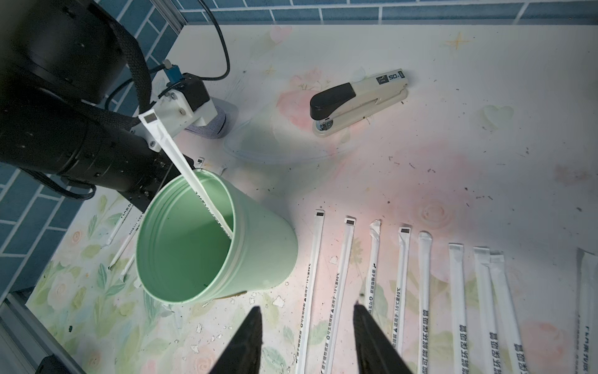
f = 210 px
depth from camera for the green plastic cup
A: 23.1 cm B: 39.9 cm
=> A
